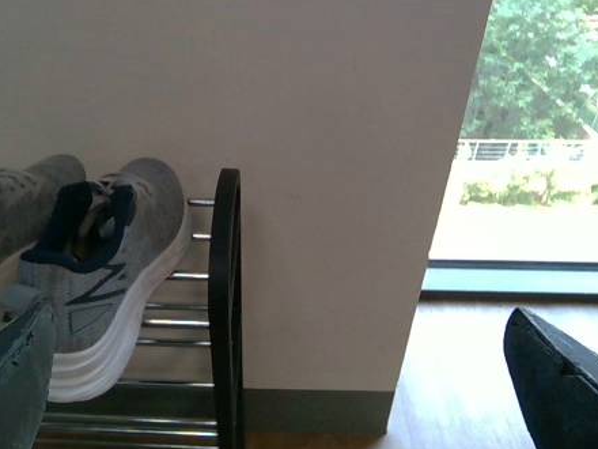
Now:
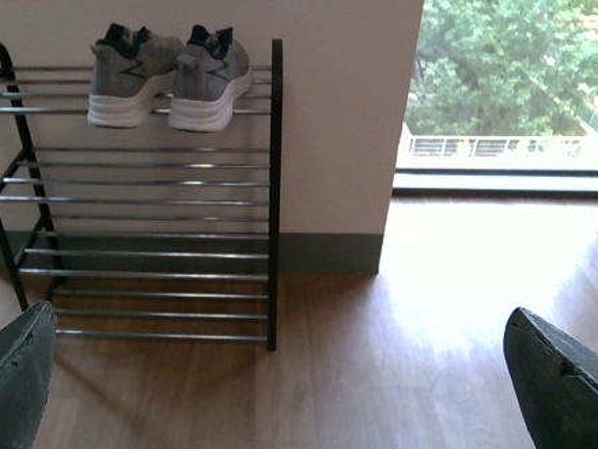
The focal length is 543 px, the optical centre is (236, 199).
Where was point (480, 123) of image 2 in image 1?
[481, 125]
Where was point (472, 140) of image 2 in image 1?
[472, 144]
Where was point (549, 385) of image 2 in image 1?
on the gripper
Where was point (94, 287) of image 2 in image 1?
hidden
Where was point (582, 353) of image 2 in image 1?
on the gripper
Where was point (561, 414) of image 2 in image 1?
on the gripper
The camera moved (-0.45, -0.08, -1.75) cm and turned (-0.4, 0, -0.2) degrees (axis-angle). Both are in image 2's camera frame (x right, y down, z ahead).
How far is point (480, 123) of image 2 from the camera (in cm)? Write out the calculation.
Same point in image 1: (481, 125)
Lens distortion: small
Corrected for the turn = (481, 125) rotated by (0.4, 0, 0.2) degrees = (482, 122)
Disparity in x = 482 − 480 = 2 px, too small to triangulate
Depth ≈ 148.4 cm
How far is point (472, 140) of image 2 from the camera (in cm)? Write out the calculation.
Same point in image 1: (472, 144)
Lens distortion: small
Corrected for the turn = (472, 144) rotated by (0.4, 0, 0.2) degrees = (472, 141)
Disparity in y = 141 − 140 = 1 px, too small to triangulate
Depth ≈ 151.8 cm
